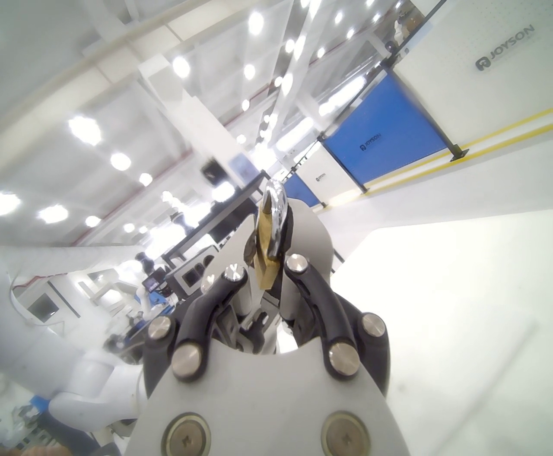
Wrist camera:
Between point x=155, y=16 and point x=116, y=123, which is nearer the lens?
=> Pretty sure it's point x=155, y=16.
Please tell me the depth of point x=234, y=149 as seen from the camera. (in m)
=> Estimated at 3.54 m.
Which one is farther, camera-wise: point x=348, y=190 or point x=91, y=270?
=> That's point x=91, y=270.
